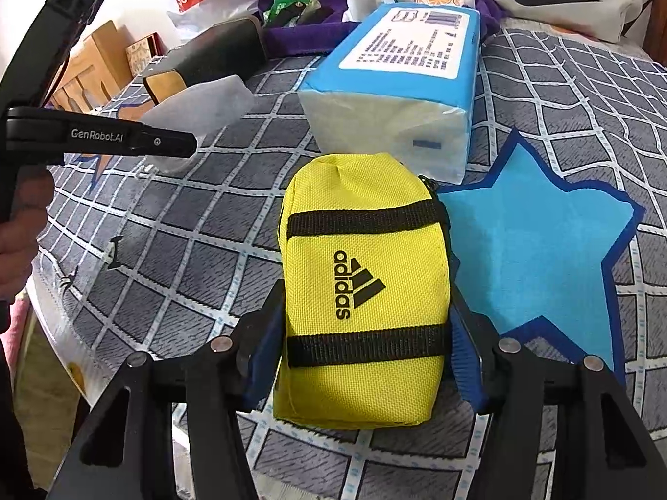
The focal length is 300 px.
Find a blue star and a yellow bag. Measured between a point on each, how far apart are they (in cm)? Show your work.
Blue star: at (536, 242), depth: about 13.1 cm
Yellow bag: at (363, 235), depth: about 10.7 cm
Offset across the image: about 8.6 cm
Depth offset = 13.1 - 10.7 = 2.4 cm
Distance = sqrt(offset across the image^2 + depth offset^2) = sqrt(8.6^2 + 2.4^2) = 8.9 cm
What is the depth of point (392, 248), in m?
0.104
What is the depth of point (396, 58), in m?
0.151
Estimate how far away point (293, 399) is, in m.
0.082
